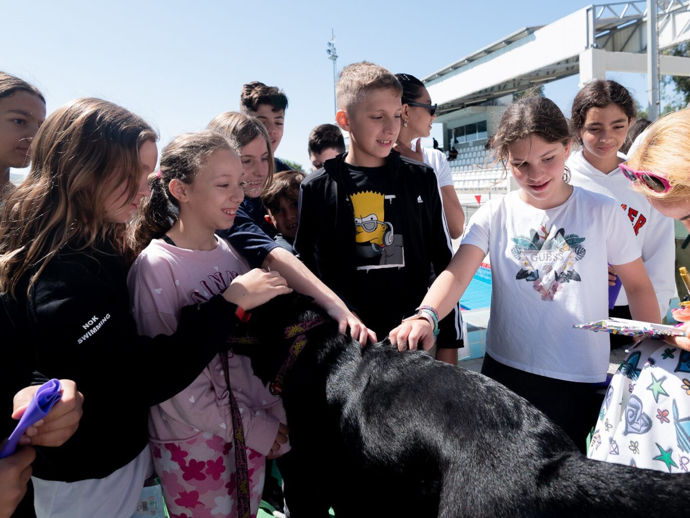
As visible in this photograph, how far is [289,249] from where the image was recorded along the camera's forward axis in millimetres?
2838

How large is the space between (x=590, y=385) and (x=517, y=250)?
689 millimetres

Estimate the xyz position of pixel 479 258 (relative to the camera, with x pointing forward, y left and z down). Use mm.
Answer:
(2396, -648, -3)

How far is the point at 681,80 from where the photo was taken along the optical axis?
72.7ft

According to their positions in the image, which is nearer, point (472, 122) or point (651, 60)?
point (651, 60)

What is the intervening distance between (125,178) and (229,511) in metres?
1.32

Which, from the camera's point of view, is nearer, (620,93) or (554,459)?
(554,459)

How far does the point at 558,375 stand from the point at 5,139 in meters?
2.74

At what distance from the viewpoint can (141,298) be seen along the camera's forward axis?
1.96 metres

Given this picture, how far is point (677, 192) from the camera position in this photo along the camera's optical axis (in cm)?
160

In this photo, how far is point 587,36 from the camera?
529 inches

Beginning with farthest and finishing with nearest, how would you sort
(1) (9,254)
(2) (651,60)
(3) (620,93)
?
(2) (651,60), (3) (620,93), (1) (9,254)

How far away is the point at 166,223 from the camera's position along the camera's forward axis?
2.29 m

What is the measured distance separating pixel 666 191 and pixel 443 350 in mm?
1405

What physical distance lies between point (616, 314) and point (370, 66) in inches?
82.7

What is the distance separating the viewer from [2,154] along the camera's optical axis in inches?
95.7

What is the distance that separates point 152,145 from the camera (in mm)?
1979

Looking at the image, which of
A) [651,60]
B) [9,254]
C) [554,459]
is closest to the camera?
[554,459]

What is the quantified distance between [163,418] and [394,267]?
48.5 inches

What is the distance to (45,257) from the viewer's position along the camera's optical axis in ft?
5.45

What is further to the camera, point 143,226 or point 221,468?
point 143,226

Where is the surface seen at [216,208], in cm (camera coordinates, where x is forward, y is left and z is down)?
(211, 52, -21)

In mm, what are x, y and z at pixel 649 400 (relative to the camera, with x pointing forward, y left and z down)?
(1546, -970, 450)
